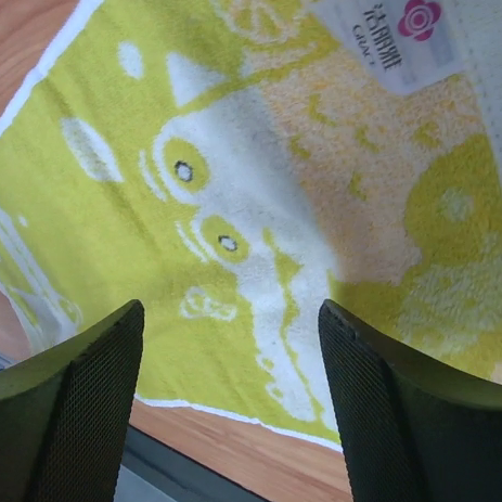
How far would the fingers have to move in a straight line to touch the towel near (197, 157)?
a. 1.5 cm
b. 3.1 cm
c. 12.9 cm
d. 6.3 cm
d
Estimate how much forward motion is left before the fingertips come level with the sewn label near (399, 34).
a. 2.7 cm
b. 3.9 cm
a
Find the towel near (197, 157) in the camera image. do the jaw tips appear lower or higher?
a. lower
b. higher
a
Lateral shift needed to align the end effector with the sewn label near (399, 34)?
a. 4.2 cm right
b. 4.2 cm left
a
